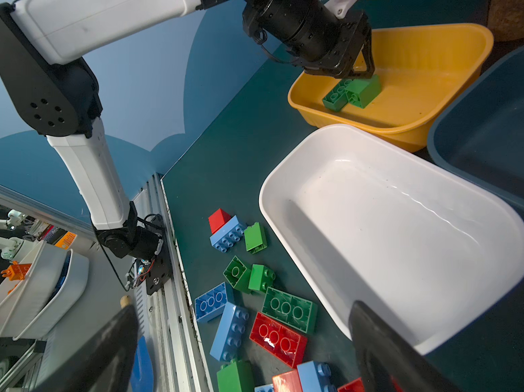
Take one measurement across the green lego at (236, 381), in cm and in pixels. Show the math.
Physical size ≈ 4.3 cm
Edge pixels: (217, 383), (253, 381)
Size in pixels = √((253 - 217)² + (383 - 381)²) = 36 px
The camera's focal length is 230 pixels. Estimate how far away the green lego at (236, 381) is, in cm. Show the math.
Depth = focal length · physical size / size in pixels = 230 · 4.3 / 36 = 27.5 cm
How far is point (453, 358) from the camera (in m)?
0.195
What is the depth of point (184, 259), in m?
0.475
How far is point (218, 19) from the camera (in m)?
0.633
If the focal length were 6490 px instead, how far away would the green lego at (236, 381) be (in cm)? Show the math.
Depth = focal length · physical size / size in pixels = 6490 · 4.3 / 36 = 775.2 cm
